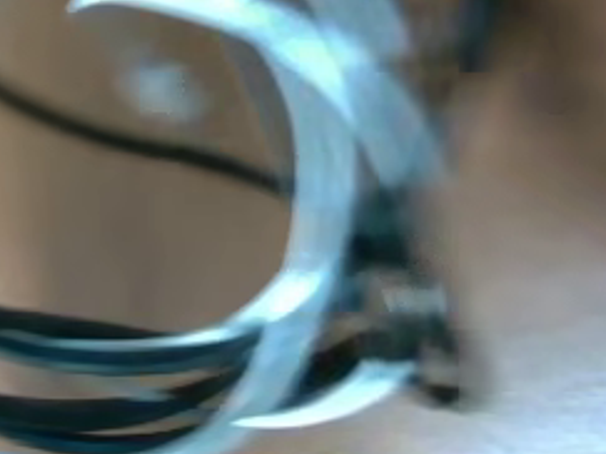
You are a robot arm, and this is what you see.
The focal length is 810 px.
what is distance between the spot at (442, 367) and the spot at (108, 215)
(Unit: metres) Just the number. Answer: 0.171
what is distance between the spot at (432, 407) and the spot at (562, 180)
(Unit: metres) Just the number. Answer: 0.074
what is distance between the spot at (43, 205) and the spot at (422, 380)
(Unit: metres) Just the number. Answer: 0.220
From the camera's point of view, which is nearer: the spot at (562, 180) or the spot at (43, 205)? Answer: spot at (562, 180)
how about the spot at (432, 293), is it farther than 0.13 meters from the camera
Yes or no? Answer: Yes
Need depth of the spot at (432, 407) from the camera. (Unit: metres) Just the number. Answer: 0.248
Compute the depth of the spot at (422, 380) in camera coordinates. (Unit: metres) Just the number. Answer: 0.250
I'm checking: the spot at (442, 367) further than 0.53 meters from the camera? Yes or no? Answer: No
